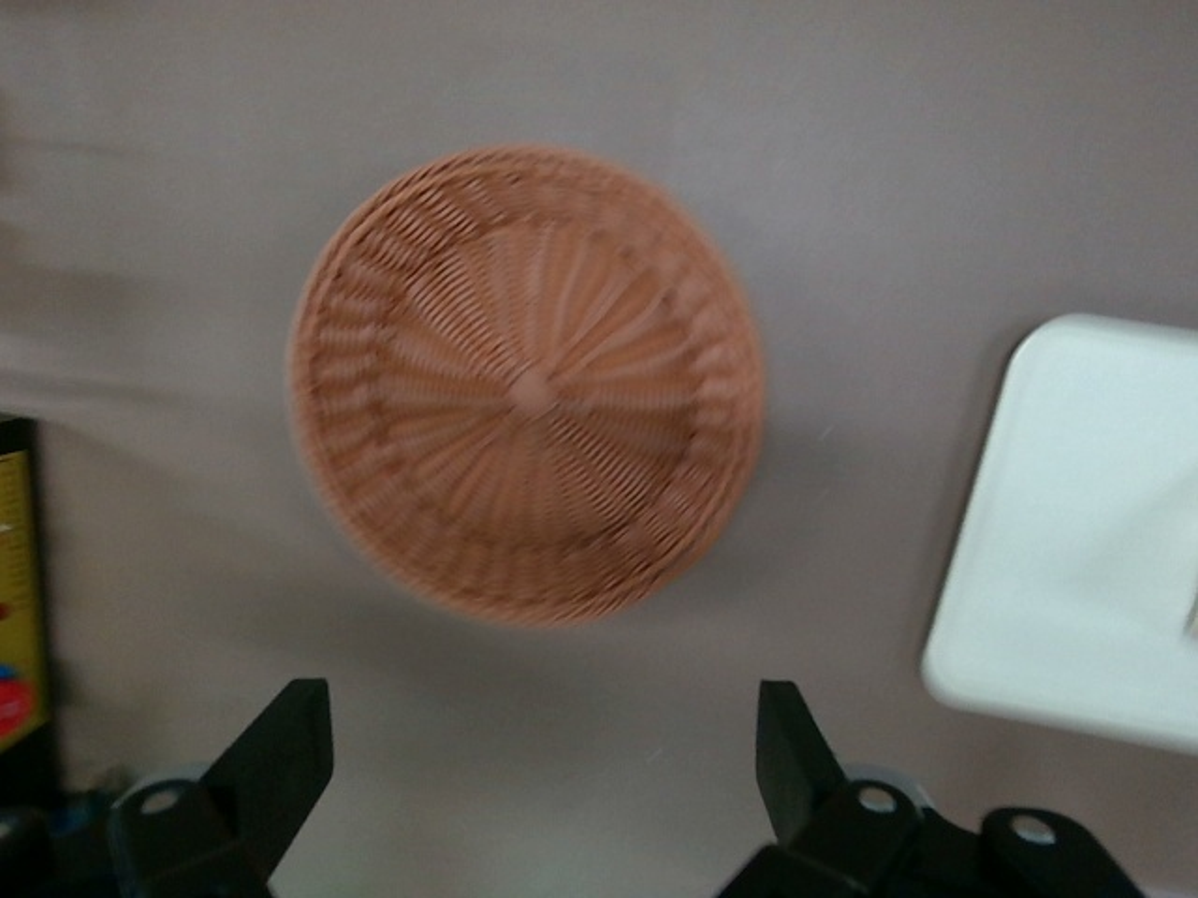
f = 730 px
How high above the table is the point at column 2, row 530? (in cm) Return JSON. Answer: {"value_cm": 3.7}
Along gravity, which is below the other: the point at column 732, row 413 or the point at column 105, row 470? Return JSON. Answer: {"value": "point at column 105, row 470"}
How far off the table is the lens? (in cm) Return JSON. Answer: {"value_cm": 48.9}
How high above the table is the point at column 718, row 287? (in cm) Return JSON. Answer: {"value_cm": 5.2}
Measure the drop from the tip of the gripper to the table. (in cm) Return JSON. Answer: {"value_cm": 34.4}
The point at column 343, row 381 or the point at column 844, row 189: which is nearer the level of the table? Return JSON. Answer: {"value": "point at column 844, row 189"}
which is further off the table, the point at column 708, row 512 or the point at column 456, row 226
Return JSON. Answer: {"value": "point at column 708, row 512"}
